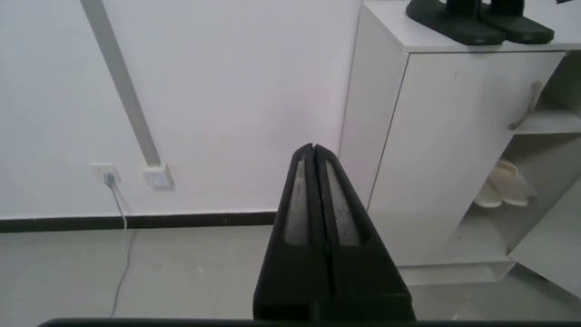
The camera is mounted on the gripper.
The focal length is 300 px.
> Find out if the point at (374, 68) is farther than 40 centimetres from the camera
yes
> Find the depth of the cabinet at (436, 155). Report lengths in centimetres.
61 centimetres
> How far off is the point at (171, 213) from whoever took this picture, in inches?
44 inches
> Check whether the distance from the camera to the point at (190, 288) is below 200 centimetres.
yes
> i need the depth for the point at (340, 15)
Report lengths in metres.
0.71 metres
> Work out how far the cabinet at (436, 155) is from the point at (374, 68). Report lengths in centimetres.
22 centimetres
